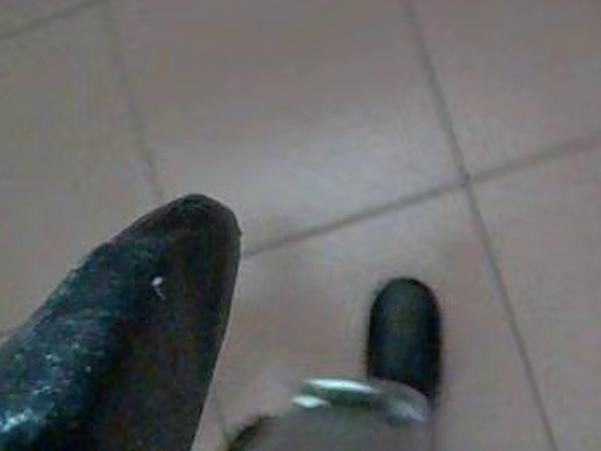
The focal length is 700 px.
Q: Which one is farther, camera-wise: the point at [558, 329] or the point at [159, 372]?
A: The more distant is the point at [558, 329].
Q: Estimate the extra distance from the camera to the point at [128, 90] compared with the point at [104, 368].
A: by 66.8 cm
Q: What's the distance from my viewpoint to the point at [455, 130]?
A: The depth is 65.6 cm.
